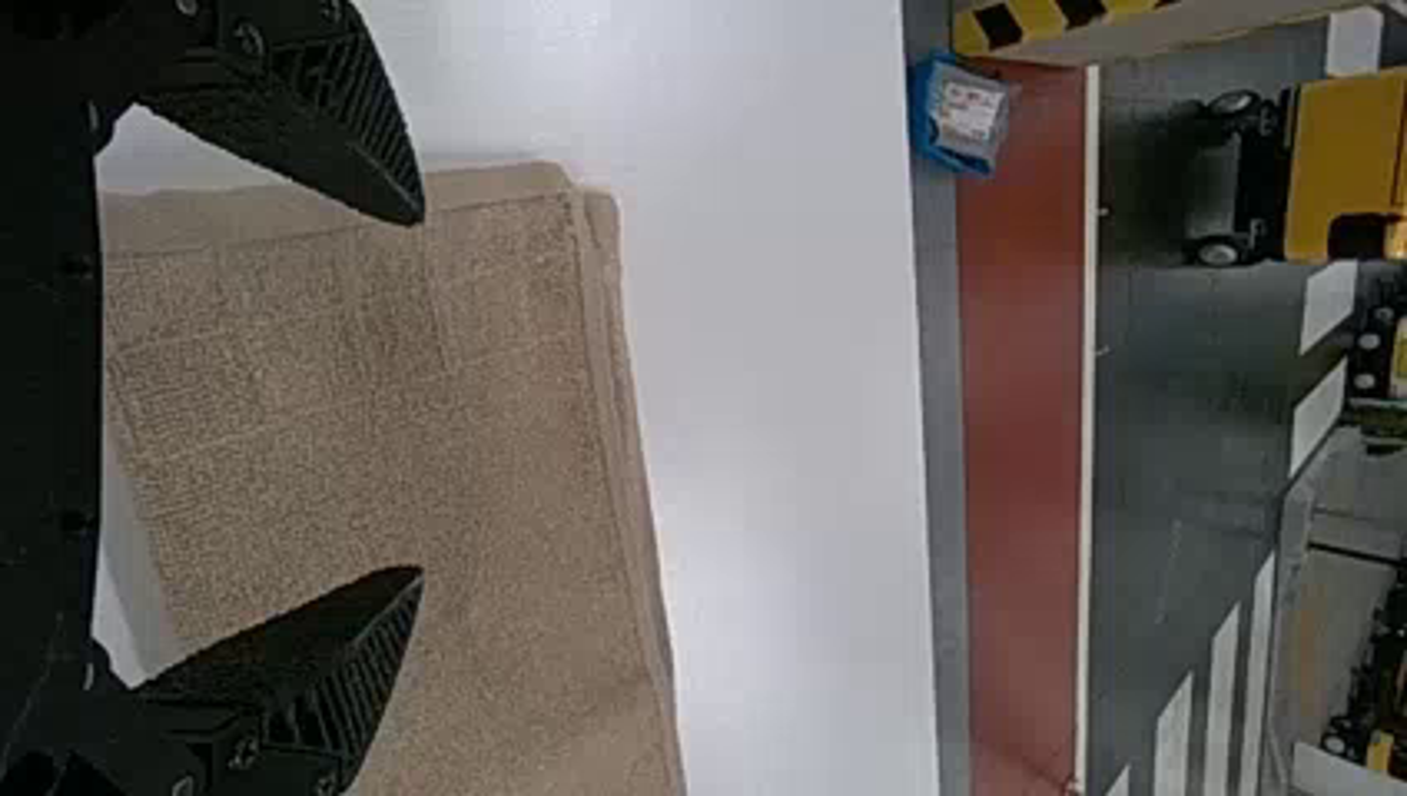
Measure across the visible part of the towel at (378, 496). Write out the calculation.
Real size ≈ 17.5 cm
Endpoints: (129, 516), (641, 476)
Size in the image = √((641 − 129)² + (516 − 476)²) = 514 px
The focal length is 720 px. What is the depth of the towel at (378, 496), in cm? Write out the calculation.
Distance = focal length × real size / size in the image = 720 × 17.5 / 514 = 24.5 cm
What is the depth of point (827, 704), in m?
0.434
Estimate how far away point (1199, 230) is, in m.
3.466
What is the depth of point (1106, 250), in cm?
276.0
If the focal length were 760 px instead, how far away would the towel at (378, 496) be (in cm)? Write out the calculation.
Distance = focal length × real size / size in the image = 760 × 17.5 / 514 = 25.9 cm
